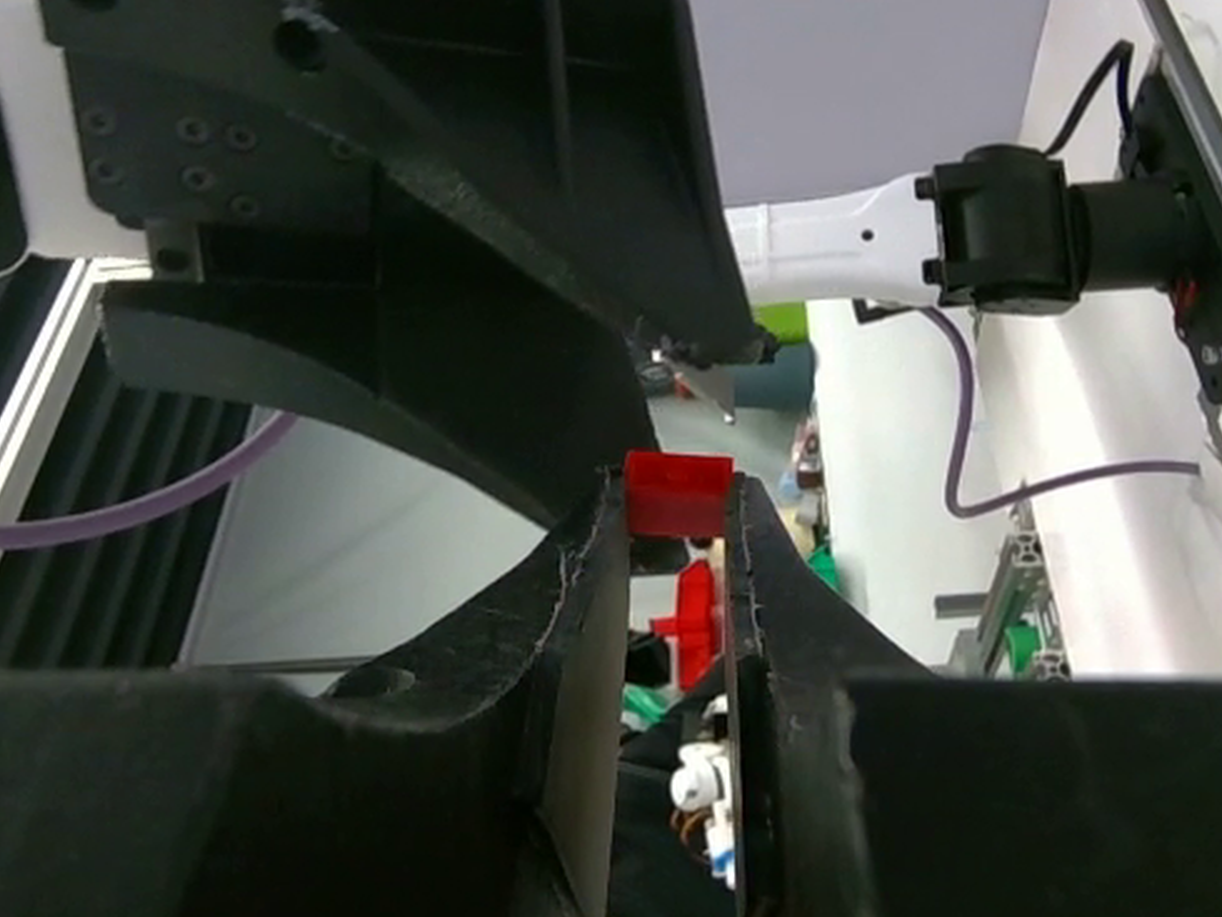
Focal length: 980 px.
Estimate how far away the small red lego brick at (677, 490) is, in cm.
13.8
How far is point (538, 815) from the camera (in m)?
0.068
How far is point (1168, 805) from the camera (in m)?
0.031
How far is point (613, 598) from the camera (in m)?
0.108
